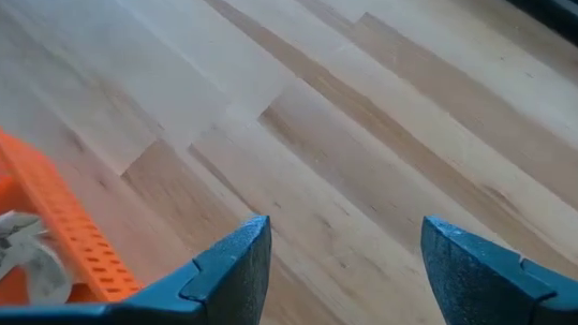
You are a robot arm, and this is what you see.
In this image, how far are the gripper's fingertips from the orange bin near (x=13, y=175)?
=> Approximately 7.2 inches
